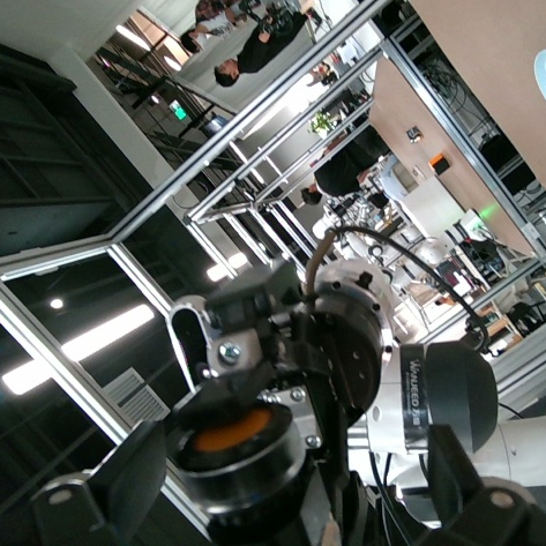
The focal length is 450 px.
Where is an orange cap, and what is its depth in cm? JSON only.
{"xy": [232, 435], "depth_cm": 18.5}
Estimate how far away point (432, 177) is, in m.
2.917
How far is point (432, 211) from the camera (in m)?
2.930
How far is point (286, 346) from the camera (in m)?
0.246
